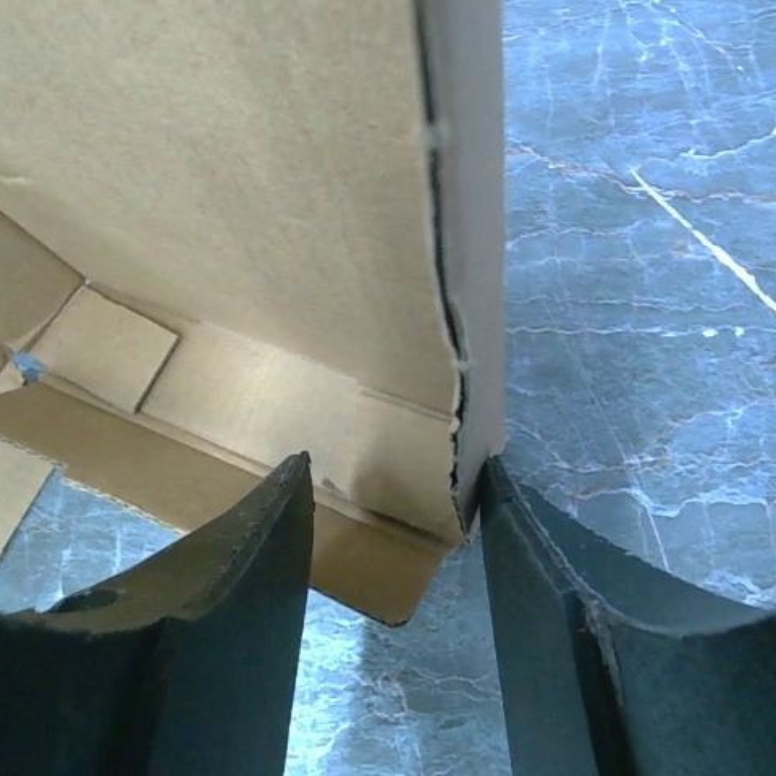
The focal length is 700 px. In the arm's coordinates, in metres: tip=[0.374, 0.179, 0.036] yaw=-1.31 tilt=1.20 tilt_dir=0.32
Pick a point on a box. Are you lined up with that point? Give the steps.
Box: at (151, 201)
Spot straight below the gripper: (407, 483)
Gap right in the image ≈ -0.036 m
Gap up in the image ≈ 0.042 m
Image right, in the arm's axes = (cos(yaw), sin(yaw)) = (cos(-1.31), sin(-1.31)) = (0.258, -0.966)
Image up, in the arm's axes = (-sin(yaw), cos(yaw)) = (0.966, 0.258)
Move = gap right · image right + gap up · image up = -0.036 · (0.258, -0.966) + 0.042 · (0.966, 0.258) = (0.031, 0.046) m
Target = tip + move = (0.374, 0.179) + (0.031, 0.046) = (0.405, 0.225) m
Length of the move = √(0.031² + 0.046²) = 0.055 m
Lined up (within 0.02 m)? 0.055 ≥ 0.02, so no
